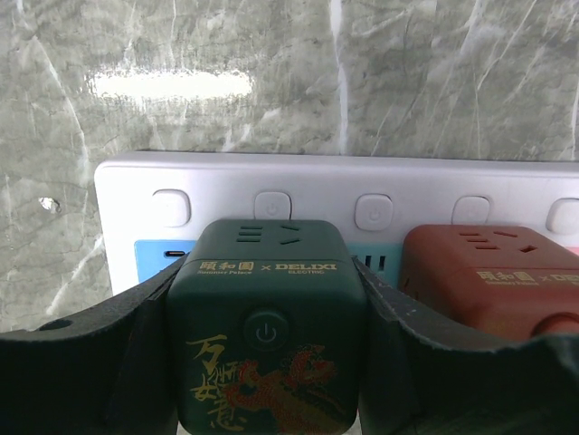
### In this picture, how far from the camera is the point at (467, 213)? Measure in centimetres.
15.2 centimetres.

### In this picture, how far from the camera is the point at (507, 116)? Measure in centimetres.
16.5 centimetres.

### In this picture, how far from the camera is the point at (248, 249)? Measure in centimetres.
11.9 centimetres.

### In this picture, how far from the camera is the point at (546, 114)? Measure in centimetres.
16.5 centimetres.

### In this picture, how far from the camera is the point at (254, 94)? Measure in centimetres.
15.9 centimetres.

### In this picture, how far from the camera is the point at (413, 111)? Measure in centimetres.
16.3 centimetres.

